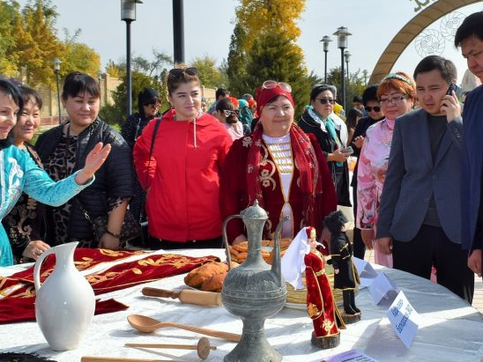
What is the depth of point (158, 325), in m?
1.80
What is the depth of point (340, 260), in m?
1.96
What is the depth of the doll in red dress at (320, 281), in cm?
170.5
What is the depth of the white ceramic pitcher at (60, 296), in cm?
164.4
